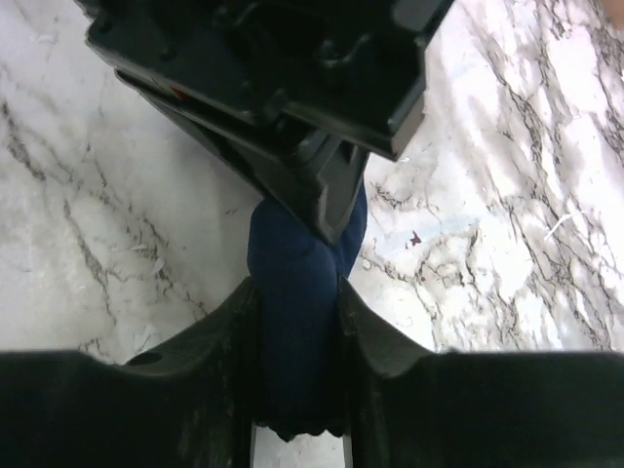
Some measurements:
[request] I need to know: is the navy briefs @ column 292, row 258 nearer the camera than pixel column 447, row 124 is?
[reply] yes
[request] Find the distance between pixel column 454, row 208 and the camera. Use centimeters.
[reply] 19.0 centimeters
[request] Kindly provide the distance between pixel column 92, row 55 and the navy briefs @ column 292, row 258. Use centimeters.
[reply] 11.3 centimeters
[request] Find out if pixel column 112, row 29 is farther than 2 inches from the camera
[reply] yes
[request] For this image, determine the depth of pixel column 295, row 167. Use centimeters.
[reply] 7.2 centimeters
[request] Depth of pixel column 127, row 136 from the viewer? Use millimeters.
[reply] 146 millimeters
